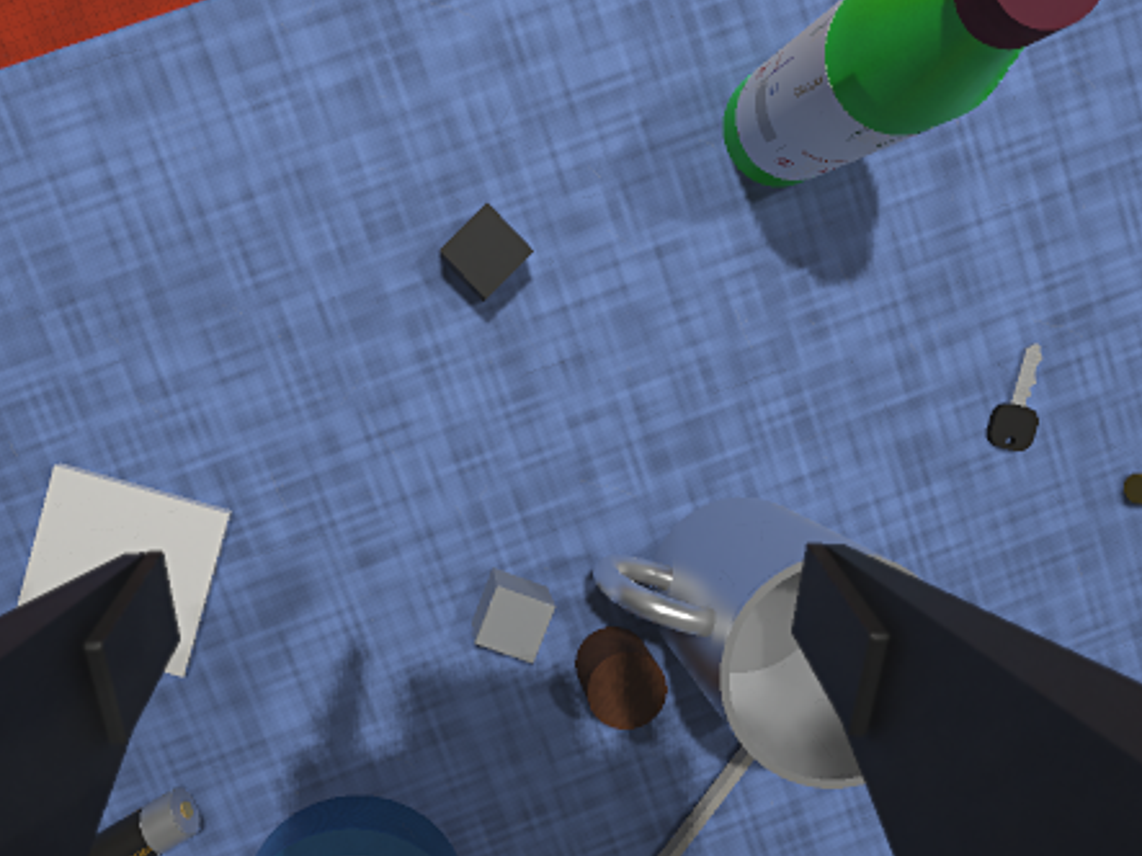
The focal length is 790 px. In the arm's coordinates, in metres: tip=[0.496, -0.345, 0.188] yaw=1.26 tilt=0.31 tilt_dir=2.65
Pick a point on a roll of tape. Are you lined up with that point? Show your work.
Roll of tape: pixel (357, 834)
Going straight down, the gripper lands at: (453, 421)
Offset right in the image ~ -0.043 m
Offset up in the image ~ -0.167 m
Image right, in the arm's axes = (cos(yaw), sin(yaw)) = (cos(1.26), sin(1.26)) = (0.306, 0.952)
Image up, in the arm's axes = (-sin(yaw), cos(yaw)) = (-0.952, 0.306)
Move = offset right * image right + offset up * image up = -0.043 * (0.306, 0.952) + (-0.167) * (-0.952, 0.306) = (0.146, -0.092) m
Target = tip + move = (0.496, -0.345) + (0.146, -0.092) = (0.642, -0.437) m
Distance to move = sqrt(0.146**2 + (-0.092)**2) = 0.173 m
Lined up (within 0.02 m)? 0.173 >= 0.02, so no
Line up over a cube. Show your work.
Cube: pixel (485, 251)
Going straight down, the gripper lands at: (453, 421)
Offset right in the image ~ 0.014 m
Offset up in the image ~ 0.068 m
Image right, in the arm's axes = (cos(yaw), sin(yaw)) = (cos(1.26), sin(1.26)) = (0.306, 0.952)
Image up, in the arm's axes = (-sin(yaw), cos(yaw)) = (-0.952, 0.306)
Move = offset right * image right + offset up * image up = 0.014 * (0.306, 0.952) + 0.068 * (-0.952, 0.306) = (-0.060, 0.034) m
Target = tip + move = (0.496, -0.345) + (-0.060, 0.034) = (0.436, -0.311) m
Distance to move = sqrt((-0.060)**2 + 0.034**2) = 0.069 m
Lined up before the move (within 0.02 m)? 0.069 >= 0.02, so no
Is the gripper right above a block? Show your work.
Block: pixel (511, 614)
Going straight down, the gripper lands at: (453, 421)
Offset right in the image ~ 0.022 m
Offset up in the image ~ -0.077 m
Image right, in the arm's axes = (cos(yaw), sin(yaw)) = (cos(1.26), sin(1.26)) = (0.306, 0.952)
Image up, in the arm's axes = (-sin(yaw), cos(yaw)) = (-0.952, 0.306)
Move = offset right * image right + offset up * image up = 0.022 * (0.306, 0.952) + (-0.077) * (-0.952, 0.306) = (0.080, -0.003) m
Target = tip + move = (0.496, -0.345) + (0.080, -0.003) = (0.576, -0.348) m
Distance to move = sqrt(0.080**2 + (-0.003)**2) = 0.080 m
Lined up (within 0.02 m)? 0.080 >= 0.02, so no
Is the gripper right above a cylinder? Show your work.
Cylinder: pixel (619, 679)
Going straight down, the gripper lands at: (453, 421)
Offset right in the image ~ 0.065 m
Offset up in the image ~ -0.104 m
Image right, in the arm's axes = (cos(yaw), sin(yaw)) = (cos(1.26), sin(1.26)) = (0.306, 0.952)
Image up, in the arm's axes = (-sin(yaw), cos(yaw)) = (-0.952, 0.306)
Move = offset right * image right + offset up * image up = 0.065 * (0.306, 0.952) + (-0.104) * (-0.952, 0.306) = (0.119, 0.030) m
Target = tip + move = (0.496, -0.345) + (0.119, 0.030) = (0.615, -0.315) m
Distance to move = sqrt(0.119**2 + 0.030**2) = 0.123 m
Lined up (within 0.02 m)? 0.123 >= 0.02, so no
